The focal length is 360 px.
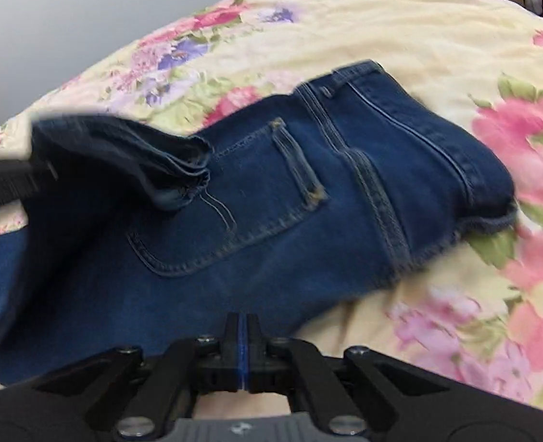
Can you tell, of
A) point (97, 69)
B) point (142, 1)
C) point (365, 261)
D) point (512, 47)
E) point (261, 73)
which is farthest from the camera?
point (142, 1)

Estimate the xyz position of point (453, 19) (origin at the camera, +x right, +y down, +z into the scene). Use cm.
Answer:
(23.8, -25.7, 36.7)

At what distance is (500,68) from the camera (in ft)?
0.936

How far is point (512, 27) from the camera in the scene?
0.315 metres

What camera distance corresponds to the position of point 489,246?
19.9 centimetres

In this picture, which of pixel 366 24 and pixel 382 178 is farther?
pixel 366 24

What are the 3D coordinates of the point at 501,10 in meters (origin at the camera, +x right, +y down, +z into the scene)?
(0.316, -0.284, 0.350)

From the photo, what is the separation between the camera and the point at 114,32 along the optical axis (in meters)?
1.592

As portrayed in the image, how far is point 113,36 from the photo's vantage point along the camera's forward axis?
1609 mm

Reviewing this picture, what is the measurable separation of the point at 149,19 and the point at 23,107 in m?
1.025

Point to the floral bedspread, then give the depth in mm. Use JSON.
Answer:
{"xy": [415, 8], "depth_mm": 416}

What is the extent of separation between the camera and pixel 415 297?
19.6cm

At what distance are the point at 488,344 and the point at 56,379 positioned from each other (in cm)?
19.5

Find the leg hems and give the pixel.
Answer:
[169, 172]

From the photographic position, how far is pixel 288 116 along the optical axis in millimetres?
298

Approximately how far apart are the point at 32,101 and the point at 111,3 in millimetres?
829

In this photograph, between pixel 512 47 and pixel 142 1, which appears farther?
pixel 142 1

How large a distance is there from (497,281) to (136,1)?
6.279ft

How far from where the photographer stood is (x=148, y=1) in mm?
1500
